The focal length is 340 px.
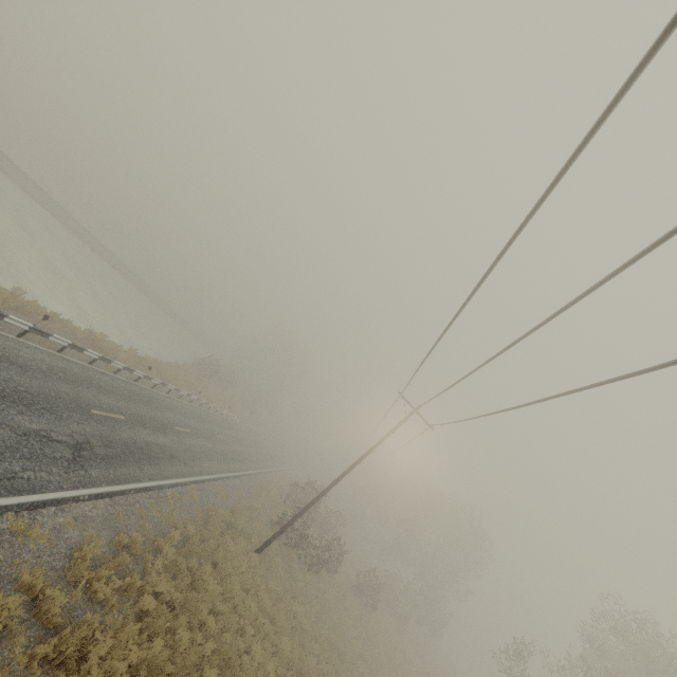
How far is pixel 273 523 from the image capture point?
22.9m

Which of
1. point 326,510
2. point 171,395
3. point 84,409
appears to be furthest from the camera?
point 326,510

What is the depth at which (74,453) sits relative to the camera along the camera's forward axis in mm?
11125

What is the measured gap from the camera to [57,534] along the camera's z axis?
8.69 metres

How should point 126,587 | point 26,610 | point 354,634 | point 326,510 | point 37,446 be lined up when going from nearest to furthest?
point 26,610
point 126,587
point 37,446
point 354,634
point 326,510

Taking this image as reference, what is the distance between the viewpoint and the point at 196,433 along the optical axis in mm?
23562

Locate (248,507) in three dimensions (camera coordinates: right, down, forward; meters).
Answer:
(-6.06, 11.30, 22.67)

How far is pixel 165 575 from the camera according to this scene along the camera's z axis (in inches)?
432

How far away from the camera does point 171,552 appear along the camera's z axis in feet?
36.7

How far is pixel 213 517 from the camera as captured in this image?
15766 millimetres

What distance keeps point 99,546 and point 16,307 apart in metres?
12.1

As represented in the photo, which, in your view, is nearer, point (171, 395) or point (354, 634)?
point (354, 634)

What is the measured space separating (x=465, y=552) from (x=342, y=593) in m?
17.6

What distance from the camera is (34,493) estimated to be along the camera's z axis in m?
8.76

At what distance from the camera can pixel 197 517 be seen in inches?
616

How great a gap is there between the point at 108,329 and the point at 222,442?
12612mm

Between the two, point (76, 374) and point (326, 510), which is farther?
point (326, 510)

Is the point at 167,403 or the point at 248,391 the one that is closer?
the point at 167,403

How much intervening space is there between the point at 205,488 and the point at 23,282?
623 inches

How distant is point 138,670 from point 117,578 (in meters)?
2.34
